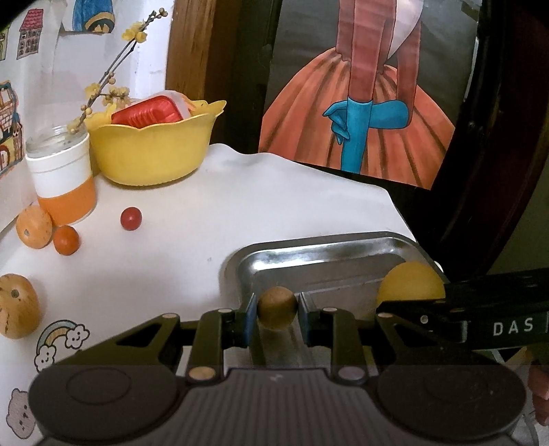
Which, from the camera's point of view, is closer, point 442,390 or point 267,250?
point 442,390

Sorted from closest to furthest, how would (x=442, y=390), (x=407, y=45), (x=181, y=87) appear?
(x=442, y=390), (x=181, y=87), (x=407, y=45)

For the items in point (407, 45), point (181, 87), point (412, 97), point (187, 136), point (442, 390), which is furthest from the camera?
point (412, 97)

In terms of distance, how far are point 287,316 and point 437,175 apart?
2.726 feet

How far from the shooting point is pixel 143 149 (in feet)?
0.813

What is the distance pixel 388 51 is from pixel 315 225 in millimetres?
579

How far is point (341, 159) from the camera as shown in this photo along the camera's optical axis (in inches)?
27.47

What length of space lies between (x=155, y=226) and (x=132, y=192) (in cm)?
9.0

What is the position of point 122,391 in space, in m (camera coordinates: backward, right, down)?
(-0.046, -0.038, 0.038)

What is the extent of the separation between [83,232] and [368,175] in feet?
2.404

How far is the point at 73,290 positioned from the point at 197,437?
20.6cm

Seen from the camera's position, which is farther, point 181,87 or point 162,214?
point 181,87

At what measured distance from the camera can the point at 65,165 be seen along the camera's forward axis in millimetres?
184

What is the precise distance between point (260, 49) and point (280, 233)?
524 millimetres

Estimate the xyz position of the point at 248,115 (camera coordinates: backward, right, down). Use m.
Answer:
(-0.624, -0.075, -0.328)

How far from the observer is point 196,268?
217 millimetres

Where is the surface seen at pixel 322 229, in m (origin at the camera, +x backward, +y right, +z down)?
(-0.298, 0.054, -0.010)

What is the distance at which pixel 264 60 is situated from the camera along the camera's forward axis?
0.528 meters

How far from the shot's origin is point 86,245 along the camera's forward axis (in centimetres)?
20.8

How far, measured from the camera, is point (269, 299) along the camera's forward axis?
0.494 feet

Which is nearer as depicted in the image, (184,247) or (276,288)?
(276,288)

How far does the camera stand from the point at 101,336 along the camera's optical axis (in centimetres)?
14.2

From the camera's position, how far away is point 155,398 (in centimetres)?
4.6
